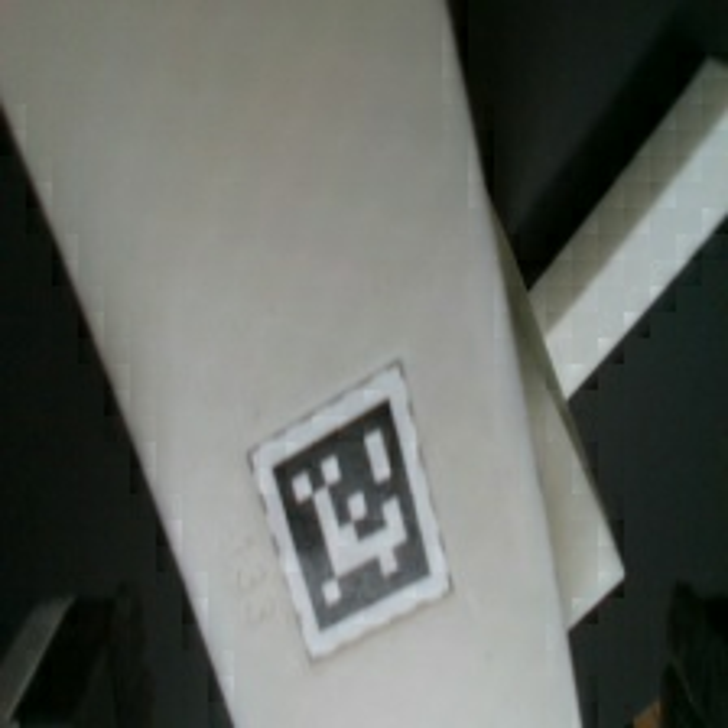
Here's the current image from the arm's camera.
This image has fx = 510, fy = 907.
**Question:** narrower than 50 millimeters, the square tag? (yes/no)
**Answer:** yes

**Question:** From the camera, how far is the square tag (millimeters)? Digits only.
**Answer:** 82

